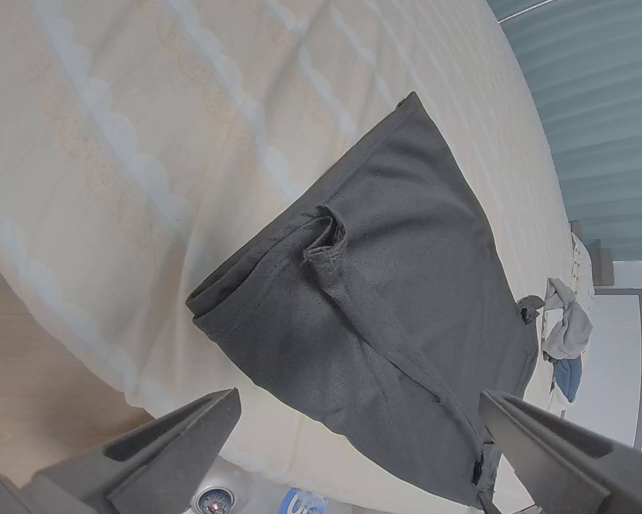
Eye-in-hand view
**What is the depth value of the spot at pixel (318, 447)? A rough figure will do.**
Depth: 16 cm.

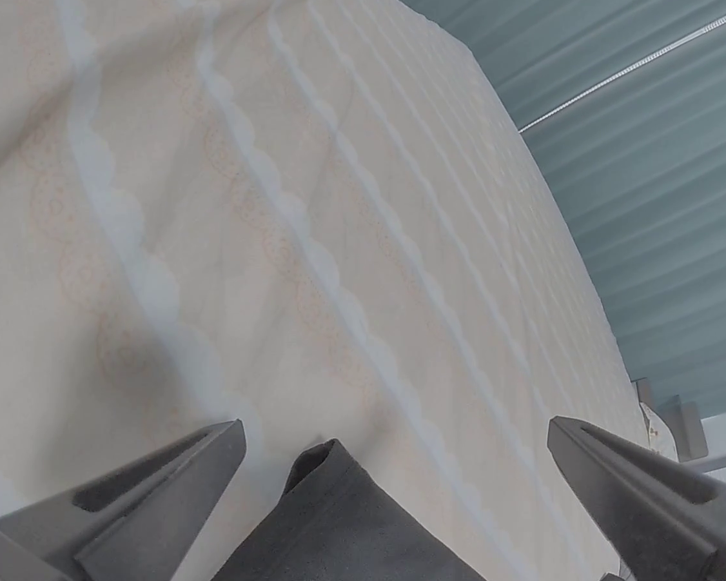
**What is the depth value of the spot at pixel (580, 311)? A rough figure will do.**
Depth: 62 cm.

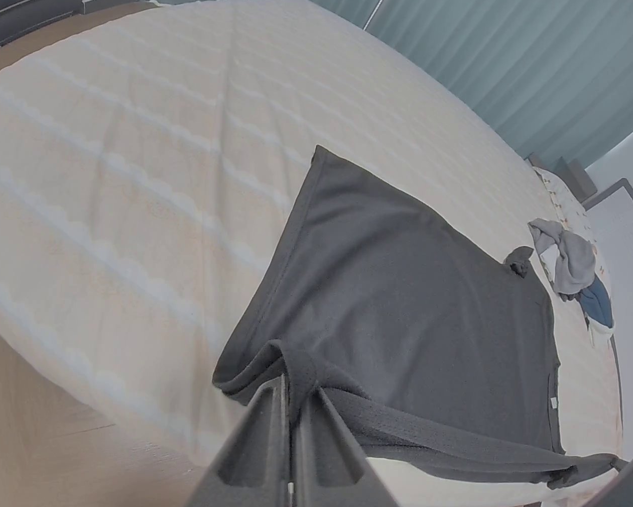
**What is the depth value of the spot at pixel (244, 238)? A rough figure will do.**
Depth: 22 cm.

